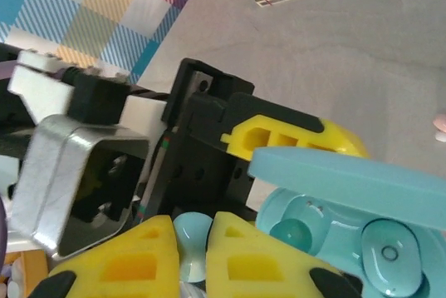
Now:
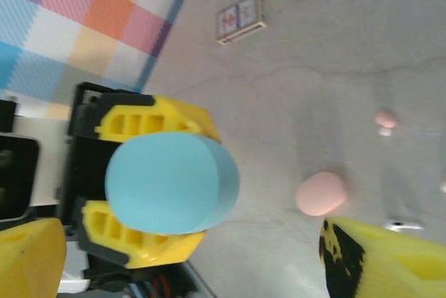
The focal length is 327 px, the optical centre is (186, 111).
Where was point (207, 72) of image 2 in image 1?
[237, 36]
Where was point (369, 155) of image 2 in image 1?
[416, 158]
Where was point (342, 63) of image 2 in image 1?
[402, 50]
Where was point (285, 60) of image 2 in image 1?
[333, 36]
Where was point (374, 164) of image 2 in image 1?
[420, 169]
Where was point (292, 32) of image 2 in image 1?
[347, 5]
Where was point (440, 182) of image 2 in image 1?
out of view
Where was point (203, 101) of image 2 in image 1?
[228, 66]
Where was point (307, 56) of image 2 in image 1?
[361, 35]
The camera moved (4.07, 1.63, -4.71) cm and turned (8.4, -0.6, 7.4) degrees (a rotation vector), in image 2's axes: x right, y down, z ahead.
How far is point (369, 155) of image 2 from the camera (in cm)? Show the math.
Match in image 1: (416, 158)
Lens distortion: small
With the camera's turn undone = (416, 158) rotated by (-8.4, 0.6, -7.4) degrees = (435, 177)
Shift in x = 435 - 369 = 66 px
Pixels from centre = 435 - 186 = 249 px
Depth = (focal length * move right - pixels from centre * move ahead) / shift = (327 * 4.07 - 249 * (-4.71)) / 66 = (1330.89 - (-1172.79)) / 66 = 2503.68 / 66 = 37.9 cm
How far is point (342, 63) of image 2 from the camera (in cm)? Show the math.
Match in image 1: (402, 50)
Lens distortion: small
With the camera's turn undone = (402, 50) rotated by (-8.4, 0.6, -7.4) degrees = (396, 71)
Shift in x = 396 - 342 = 54 px
Pixels from centre = 396 - 186 = 210 px
Depth = (focal length * move right - pixels from centre * move ahead) / shift = (327 * 4.07 - 210 * (-4.71)) / 54 = (1330.89 - (-989.1)) / 54 = 2319.99 / 54 = 43.0 cm
